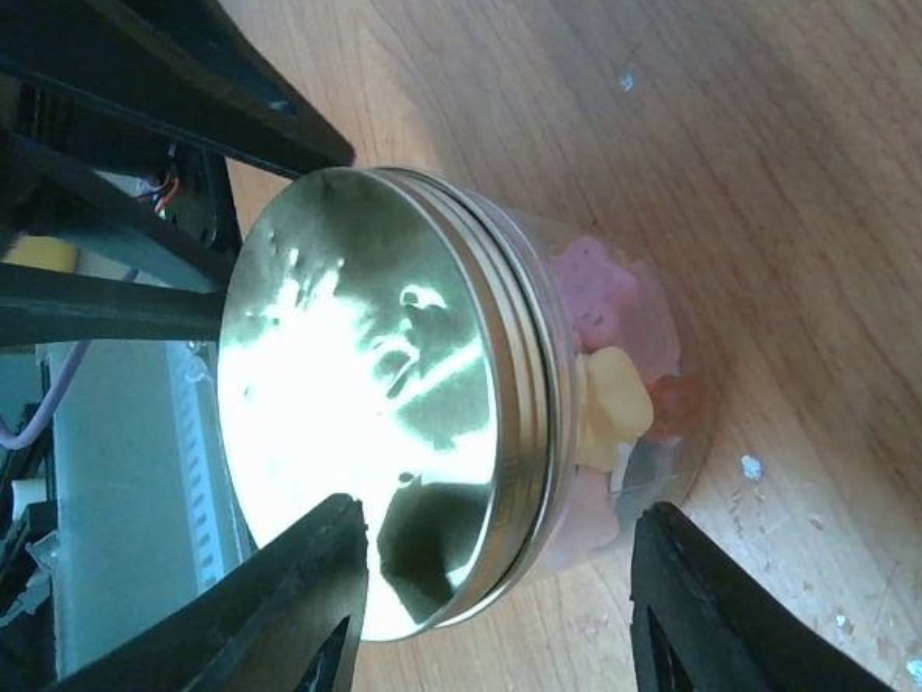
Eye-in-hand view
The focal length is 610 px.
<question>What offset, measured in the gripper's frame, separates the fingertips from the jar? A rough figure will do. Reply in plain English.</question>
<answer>To bring the fingertips to the jar, the gripper must move 7 millimeters to the left, 29 millimeters up and 4 millimeters forward.</answer>
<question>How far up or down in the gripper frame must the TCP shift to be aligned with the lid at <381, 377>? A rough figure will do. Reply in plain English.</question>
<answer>In tool coordinates, the vertical delta from the gripper's pointing axis to the lid at <381, 377> is 21 millimeters up.</answer>
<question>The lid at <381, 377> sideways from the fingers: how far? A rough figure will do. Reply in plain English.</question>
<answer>The lateral offset of the lid at <381, 377> from the gripper fingertips is 20 millimeters to the left.</answer>
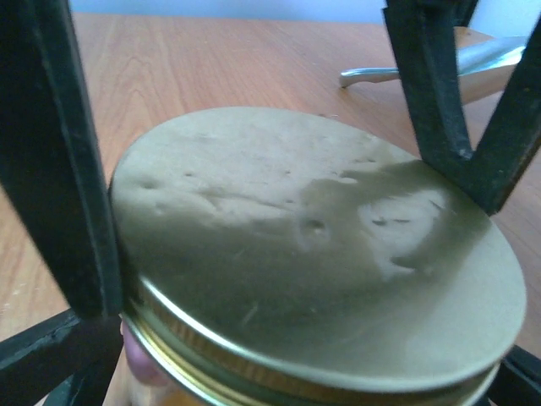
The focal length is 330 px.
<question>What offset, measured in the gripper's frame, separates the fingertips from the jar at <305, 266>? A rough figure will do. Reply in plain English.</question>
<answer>To bring the fingertips to the jar at <305, 266>, the gripper must move 5 millimeters to the right, 39 millimeters up and 28 millimeters back.</answer>
